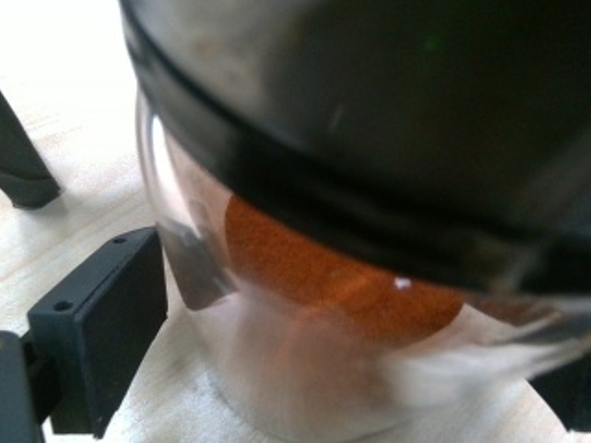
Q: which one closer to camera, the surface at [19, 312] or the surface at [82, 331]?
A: The surface at [82, 331]
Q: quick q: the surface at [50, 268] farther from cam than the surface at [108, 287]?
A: Yep
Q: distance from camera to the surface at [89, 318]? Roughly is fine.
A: About 6 centimeters
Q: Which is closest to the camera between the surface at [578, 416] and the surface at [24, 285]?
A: The surface at [578, 416]
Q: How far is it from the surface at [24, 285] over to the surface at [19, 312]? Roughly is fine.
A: About 1 centimeter
